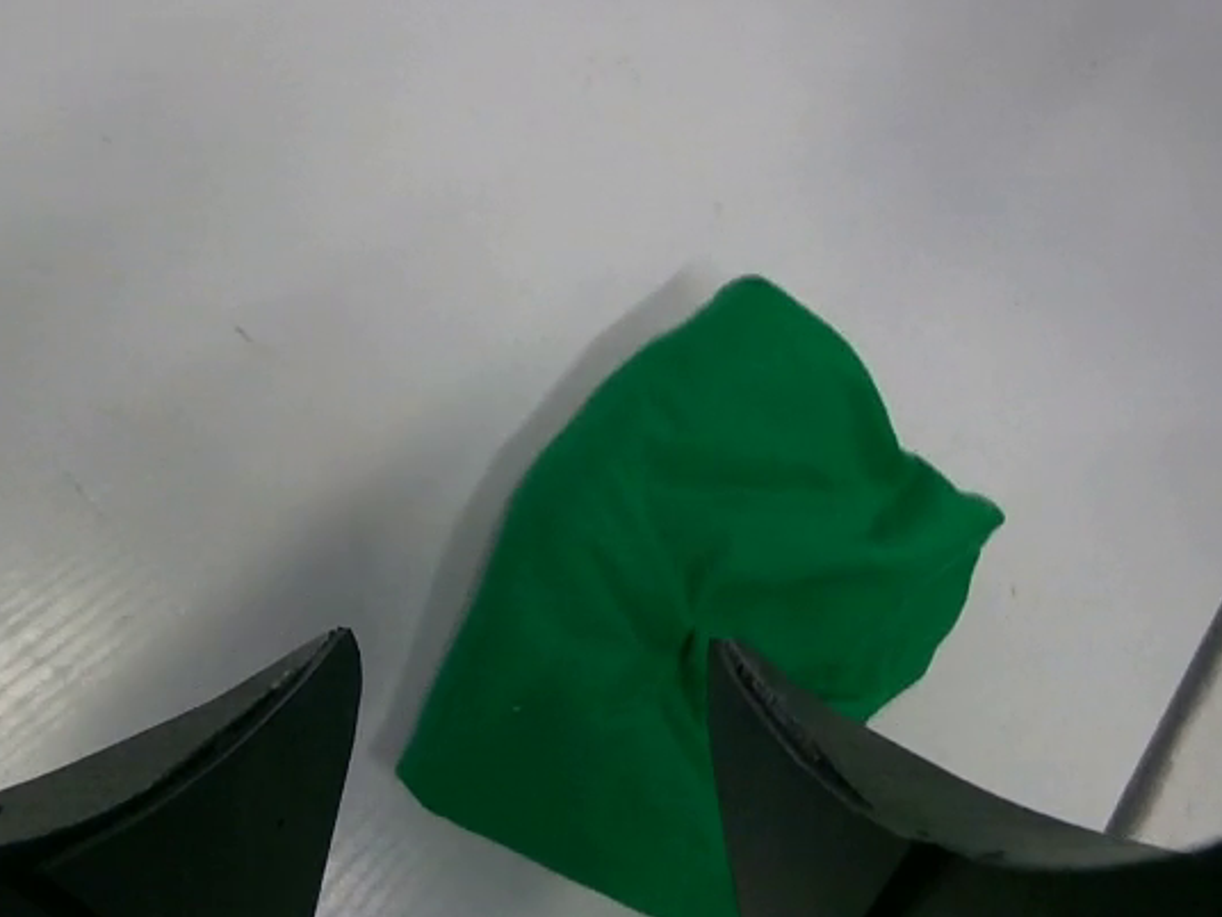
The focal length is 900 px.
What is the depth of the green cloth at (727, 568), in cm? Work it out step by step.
Real span: about 18.5 cm
Endpoints: (545, 864), (856, 361)
Span in pixels = sqrt((856 - 545)^2 + (864 - 361)^2) = 591 px
Distance from the camera = focal length * real span / span in pixels = 900 * 18.5 / 591 = 28.2 cm
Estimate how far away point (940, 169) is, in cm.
39.8
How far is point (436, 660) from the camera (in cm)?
27.5
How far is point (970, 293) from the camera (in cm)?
39.7
